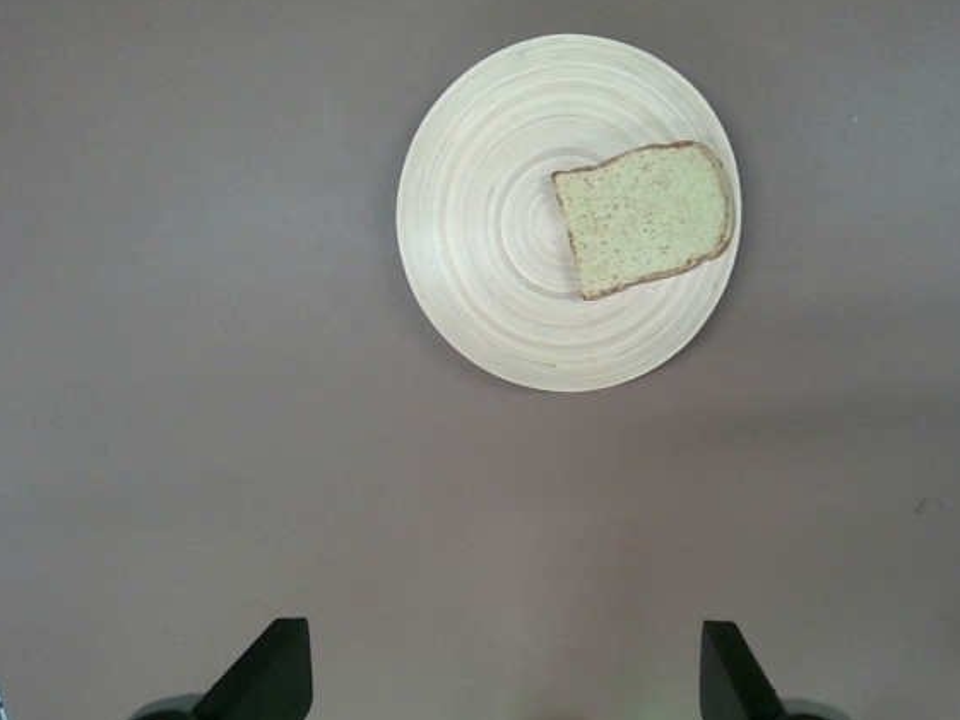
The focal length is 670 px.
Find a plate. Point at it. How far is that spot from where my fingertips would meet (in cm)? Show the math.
Where the fingertips would meet: at (506, 660), depth ≈ 16.4 cm
Plate: at (560, 101), depth ≈ 57.4 cm
Forward = object depth - fingertip depth = 57.4 - 16.4 = 41.0 cm
Right of the fingertips ≈ 2.1 cm
Down from the fingertips ≈ -33.0 cm
Distance = √(forward² + right² + down²) = √(41.0² + 2.1² + (-33.0)²) = 52.7 cm
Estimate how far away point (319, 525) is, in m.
0.69
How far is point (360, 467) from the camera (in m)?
0.68
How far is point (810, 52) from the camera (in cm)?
57.6
